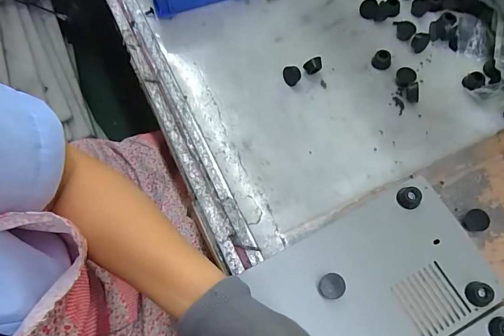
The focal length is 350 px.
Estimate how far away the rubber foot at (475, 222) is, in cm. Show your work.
Edge pixels: (460, 221), (490, 221)
Real size ≈ 3.3 cm
Size in pixels = 490 - 460 = 30 px
Distance = focal length * real size / size in pixels = 350 * 3.3 / 30 = 38.5 cm
